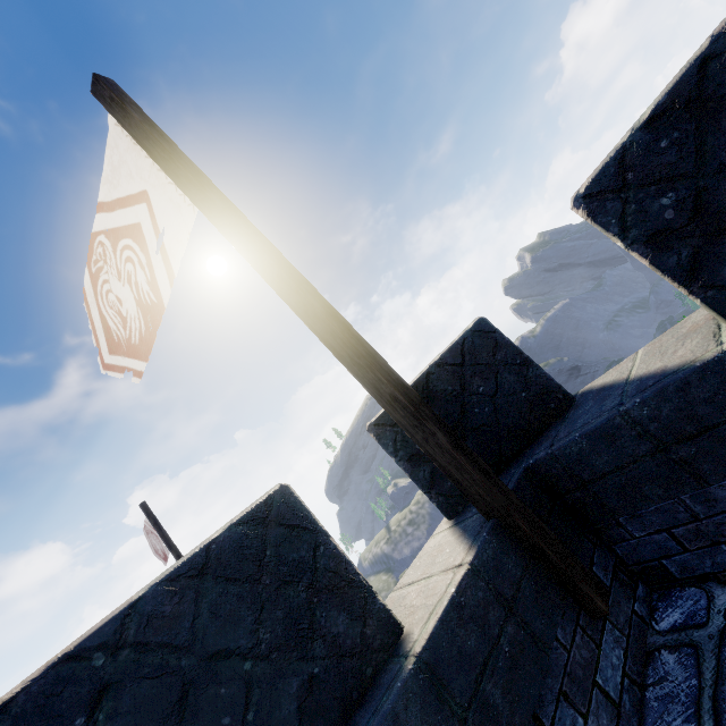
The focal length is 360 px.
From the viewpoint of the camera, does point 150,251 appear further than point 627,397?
Yes

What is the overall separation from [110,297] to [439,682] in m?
4.56

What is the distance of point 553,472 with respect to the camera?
2.36 m

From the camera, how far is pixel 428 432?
2.24m

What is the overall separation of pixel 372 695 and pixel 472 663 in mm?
456

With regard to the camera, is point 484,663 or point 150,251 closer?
point 484,663

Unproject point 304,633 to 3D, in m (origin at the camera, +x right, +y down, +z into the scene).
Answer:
(-0.27, 1.24, 1.66)

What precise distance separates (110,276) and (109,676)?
151 inches

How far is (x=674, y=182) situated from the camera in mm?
1696

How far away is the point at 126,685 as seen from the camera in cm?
135

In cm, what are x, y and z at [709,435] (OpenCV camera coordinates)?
(168, 35, 176)

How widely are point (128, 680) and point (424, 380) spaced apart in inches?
93.9

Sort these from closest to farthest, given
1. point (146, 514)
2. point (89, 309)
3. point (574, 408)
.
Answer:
point (574, 408) → point (89, 309) → point (146, 514)

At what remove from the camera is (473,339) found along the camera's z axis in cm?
298

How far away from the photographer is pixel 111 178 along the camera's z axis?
3.54m

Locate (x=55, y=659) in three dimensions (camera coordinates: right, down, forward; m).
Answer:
(-1.14, 1.10, 1.34)

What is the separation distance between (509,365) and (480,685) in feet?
6.64

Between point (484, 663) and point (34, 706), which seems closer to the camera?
point (34, 706)

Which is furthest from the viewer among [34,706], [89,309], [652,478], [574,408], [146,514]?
[146,514]

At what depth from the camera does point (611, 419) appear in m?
2.01

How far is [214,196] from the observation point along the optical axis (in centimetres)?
278

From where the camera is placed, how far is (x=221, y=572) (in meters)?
1.68

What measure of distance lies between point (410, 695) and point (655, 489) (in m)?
1.66
